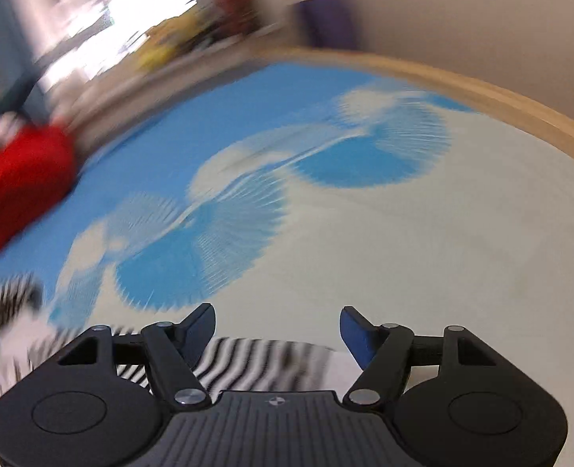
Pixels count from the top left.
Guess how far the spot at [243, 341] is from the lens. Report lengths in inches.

9.7in

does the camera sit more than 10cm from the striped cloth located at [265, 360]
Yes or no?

yes

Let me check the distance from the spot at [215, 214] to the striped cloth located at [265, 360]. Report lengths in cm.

23.5cm

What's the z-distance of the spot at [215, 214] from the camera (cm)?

40.7cm

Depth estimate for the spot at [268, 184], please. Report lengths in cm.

41.9cm

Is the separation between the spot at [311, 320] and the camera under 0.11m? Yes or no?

no

